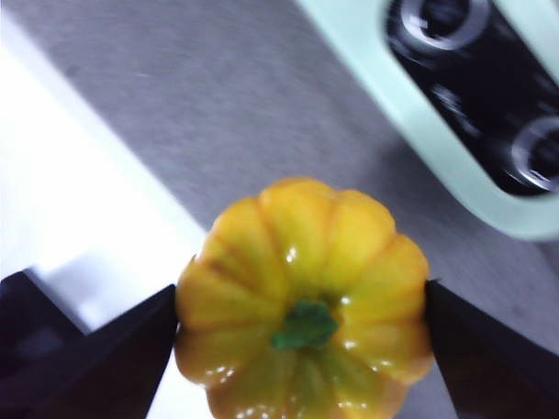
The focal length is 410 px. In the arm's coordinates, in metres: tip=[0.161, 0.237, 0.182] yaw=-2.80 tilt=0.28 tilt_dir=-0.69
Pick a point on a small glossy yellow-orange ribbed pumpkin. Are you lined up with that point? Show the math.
Small glossy yellow-orange ribbed pumpkin: at (303, 294)
Spot straight below the gripper: (304, 296)
Gap right in the image: about 0.003 m
Gap up in the image: about 0.008 m
Image right, in the arm's axes = (cos(yaw), sin(yaw)) = (cos(-2.80), sin(-2.80)) = (-0.942, -0.335)
Image up, in the arm's axes = (-sin(yaw), cos(yaw)) = (0.335, -0.942)
Move = gap right * image right + gap up * image up = 0.003 * (-0.942, -0.335) + 0.008 * (0.335, -0.942) = (0.000, -0.009) m
New position = tip + move = (0.161, 0.237) + (0.000, -0.009) = (0.161, 0.228) m
Length of the move = sqrt(0.000^2 + (-0.009)^2) = 0.009 m
Lined up (within 0.02 m)? 0.009 < 0.02, so yes
